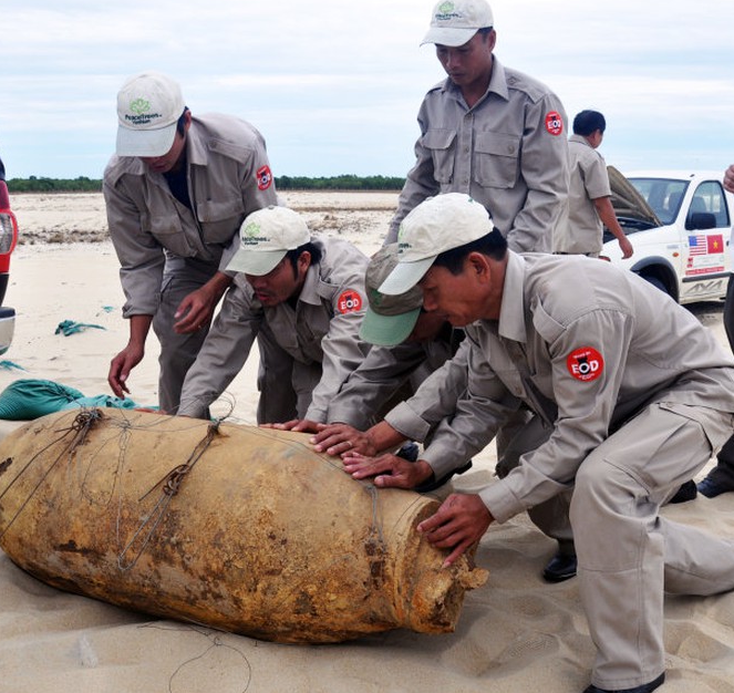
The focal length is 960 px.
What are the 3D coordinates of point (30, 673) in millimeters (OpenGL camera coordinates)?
(-945, -919, -2703)

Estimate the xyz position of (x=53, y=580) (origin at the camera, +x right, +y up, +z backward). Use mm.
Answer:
(-1058, -790, -3249)

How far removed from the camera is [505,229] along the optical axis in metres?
4.31

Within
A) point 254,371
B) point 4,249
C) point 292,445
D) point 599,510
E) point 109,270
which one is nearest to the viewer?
point 599,510

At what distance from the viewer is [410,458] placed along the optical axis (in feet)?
15.3

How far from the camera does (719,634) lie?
2.93 m

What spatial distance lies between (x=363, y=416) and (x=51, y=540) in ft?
4.12

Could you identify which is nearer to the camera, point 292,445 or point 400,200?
point 292,445

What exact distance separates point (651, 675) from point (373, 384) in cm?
161

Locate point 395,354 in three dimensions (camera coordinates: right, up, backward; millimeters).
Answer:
(116, -34, -3899)

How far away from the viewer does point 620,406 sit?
2.90 metres

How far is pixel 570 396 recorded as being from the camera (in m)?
2.68

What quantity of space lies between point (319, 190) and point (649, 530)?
35759 mm

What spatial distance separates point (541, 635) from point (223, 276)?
2117 mm

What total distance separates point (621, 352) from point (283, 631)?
50.2 inches

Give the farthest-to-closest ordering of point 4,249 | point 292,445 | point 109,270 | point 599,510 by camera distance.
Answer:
point 109,270 → point 4,249 → point 292,445 → point 599,510

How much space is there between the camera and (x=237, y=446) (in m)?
3.08

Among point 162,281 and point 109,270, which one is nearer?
point 162,281

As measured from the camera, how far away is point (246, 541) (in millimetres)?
2837

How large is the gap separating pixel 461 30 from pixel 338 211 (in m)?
20.0

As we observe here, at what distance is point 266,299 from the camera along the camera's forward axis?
3.93 metres

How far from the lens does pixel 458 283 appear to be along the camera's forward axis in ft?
9.07

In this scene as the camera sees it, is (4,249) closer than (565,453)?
No
